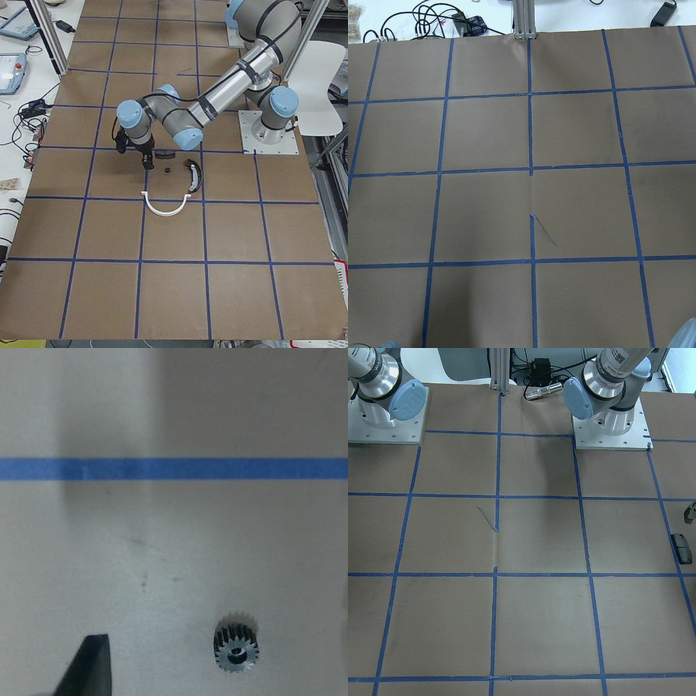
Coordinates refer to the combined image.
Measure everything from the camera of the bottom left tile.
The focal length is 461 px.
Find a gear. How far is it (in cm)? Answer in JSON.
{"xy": [236, 644], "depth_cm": 21.9}
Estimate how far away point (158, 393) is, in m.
0.190
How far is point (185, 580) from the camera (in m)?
0.218
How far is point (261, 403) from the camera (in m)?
0.195
